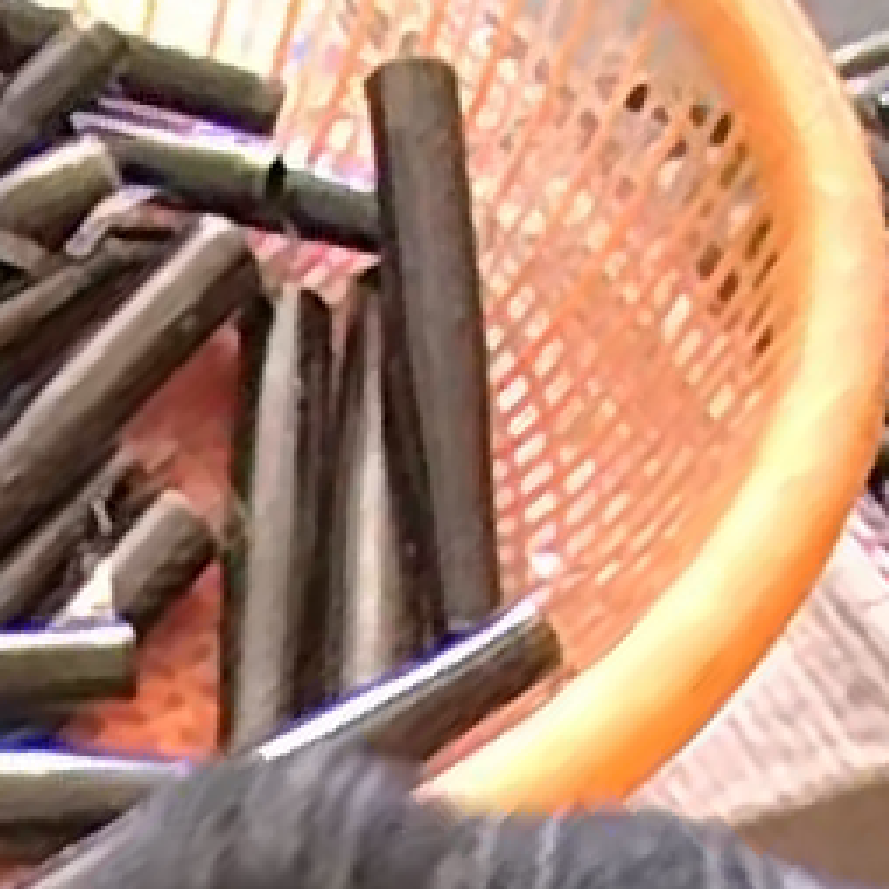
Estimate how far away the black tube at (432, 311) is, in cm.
54.2
